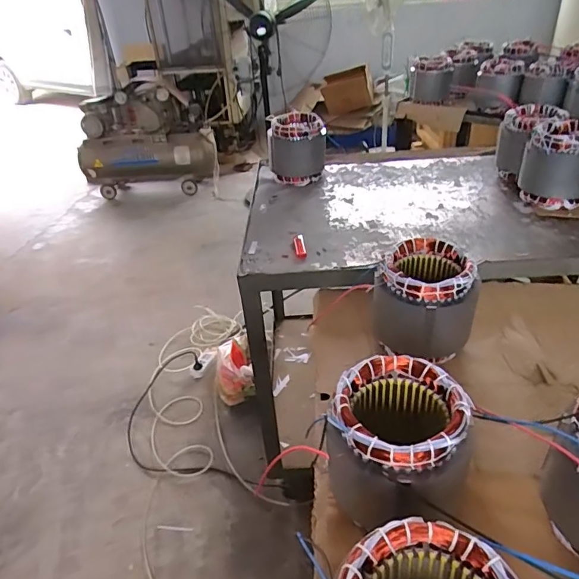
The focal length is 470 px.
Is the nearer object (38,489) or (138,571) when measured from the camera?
(138,571)

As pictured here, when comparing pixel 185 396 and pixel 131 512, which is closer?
pixel 131 512

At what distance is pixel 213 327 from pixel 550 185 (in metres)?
1.61

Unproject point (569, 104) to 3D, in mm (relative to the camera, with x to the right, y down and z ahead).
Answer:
(989, -655, 1656)

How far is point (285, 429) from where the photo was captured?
1434 millimetres

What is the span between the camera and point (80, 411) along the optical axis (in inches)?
75.40

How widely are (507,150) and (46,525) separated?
5.834 ft

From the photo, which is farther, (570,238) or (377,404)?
(570,238)

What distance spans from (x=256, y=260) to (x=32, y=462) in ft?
4.32

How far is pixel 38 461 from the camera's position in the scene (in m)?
1.71

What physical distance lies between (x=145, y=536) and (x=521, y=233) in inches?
52.28

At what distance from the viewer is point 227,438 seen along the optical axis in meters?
1.70

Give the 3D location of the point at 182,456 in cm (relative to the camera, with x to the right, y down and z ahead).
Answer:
(-37.2, 58.1, 163.1)

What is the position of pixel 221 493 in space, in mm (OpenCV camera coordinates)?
(-217, 651, 1494)

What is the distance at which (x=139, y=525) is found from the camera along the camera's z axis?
1.43m

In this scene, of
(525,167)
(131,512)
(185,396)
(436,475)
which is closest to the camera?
(436,475)

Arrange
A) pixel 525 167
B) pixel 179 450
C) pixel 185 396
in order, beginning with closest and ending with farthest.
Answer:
pixel 525 167 < pixel 179 450 < pixel 185 396

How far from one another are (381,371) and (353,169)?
1.04 m

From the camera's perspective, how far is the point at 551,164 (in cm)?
108.3

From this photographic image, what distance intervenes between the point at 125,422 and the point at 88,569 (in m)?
0.54

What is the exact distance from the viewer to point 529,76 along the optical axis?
171.2 cm

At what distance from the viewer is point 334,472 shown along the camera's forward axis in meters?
0.61

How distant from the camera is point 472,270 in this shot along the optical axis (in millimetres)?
699
